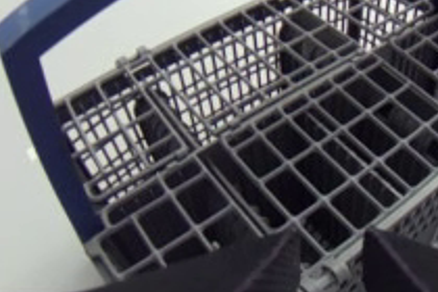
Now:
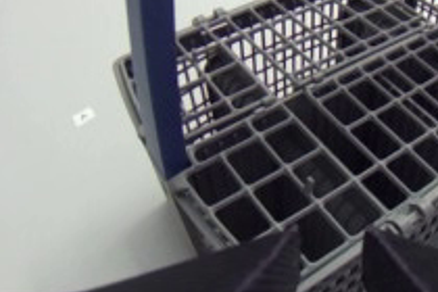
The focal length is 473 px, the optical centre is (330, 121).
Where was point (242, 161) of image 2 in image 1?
[160, 218]
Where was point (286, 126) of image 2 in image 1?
[201, 180]
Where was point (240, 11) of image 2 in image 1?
[163, 48]
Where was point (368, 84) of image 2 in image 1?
[288, 126]
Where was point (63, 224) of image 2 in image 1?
[21, 260]
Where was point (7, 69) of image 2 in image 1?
out of view
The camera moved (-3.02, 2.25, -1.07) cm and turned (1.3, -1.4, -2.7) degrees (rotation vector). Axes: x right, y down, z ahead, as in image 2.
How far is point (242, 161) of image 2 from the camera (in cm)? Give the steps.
Match in image 1: (160, 218)
Lens distortion: too large to triangulate
Estimated depth ≈ 17.9 cm
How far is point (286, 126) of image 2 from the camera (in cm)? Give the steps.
Match in image 1: (201, 180)
Lens distortion: too large to triangulate
Estimated depth ≈ 19.1 cm
